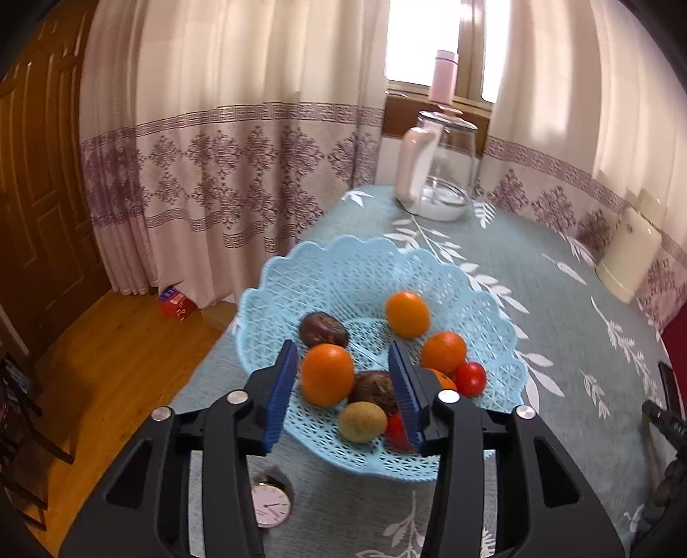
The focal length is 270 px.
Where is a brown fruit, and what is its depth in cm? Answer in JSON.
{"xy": [318, 328], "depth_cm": 18.9}
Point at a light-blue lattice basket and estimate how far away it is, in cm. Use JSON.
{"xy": [347, 280], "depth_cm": 25.3}
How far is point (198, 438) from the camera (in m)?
0.06
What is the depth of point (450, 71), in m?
0.47
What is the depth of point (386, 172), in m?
0.68
